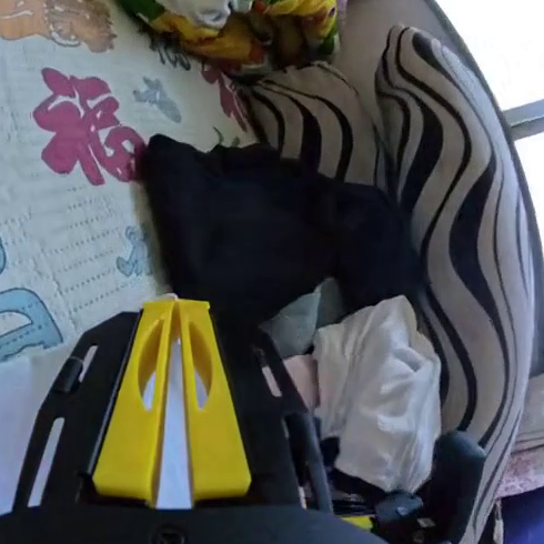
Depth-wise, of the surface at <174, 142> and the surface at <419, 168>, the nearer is the surface at <174, 142>.
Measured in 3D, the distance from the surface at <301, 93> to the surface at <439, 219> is 33 cm.
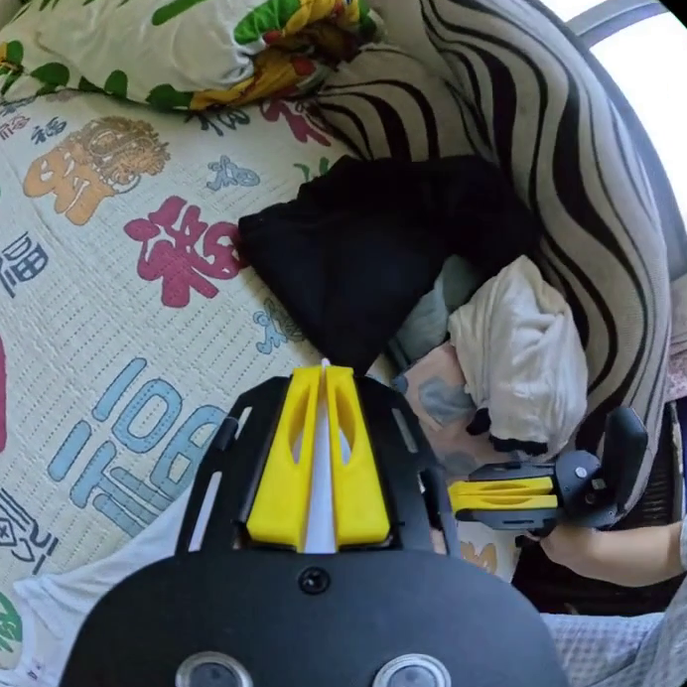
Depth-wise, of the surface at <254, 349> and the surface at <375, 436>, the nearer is the surface at <375, 436>.
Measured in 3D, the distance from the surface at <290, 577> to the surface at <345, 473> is 3 cm.
